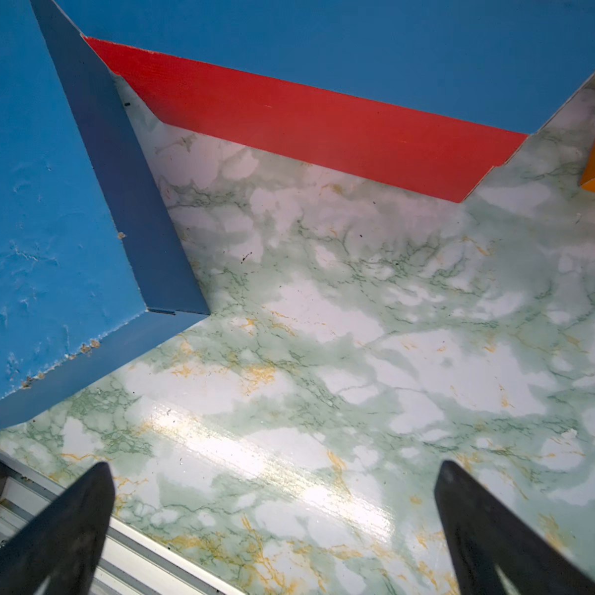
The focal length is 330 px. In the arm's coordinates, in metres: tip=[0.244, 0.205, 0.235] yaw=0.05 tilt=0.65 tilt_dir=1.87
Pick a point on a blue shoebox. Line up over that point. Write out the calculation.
Blue shoebox: at (24, 277)
Spot straight below the gripper: (311, 392)
Error right in the image ≈ -0.180 m
Error up in the image ≈ 0.077 m
Image right, in the arm's axes = (cos(yaw), sin(yaw)) = (cos(0.05), sin(0.05)) = (0.999, 0.050)
Image up, in the arm's axes = (-sin(yaw), cos(yaw)) = (-0.050, 0.999)
Move = error right × image right + error up × image up = -0.180 × (0.999, 0.050) + 0.077 × (-0.050, 0.999) = (-0.184, 0.068) m
Target = tip + move = (0.244, 0.205) + (-0.184, 0.068) = (0.060, 0.273) m
Distance to move = √((-0.184)² + 0.068²) = 0.196 m
Already lined up (within 0.02 m)? 0.196 ≥ 0.02, so no
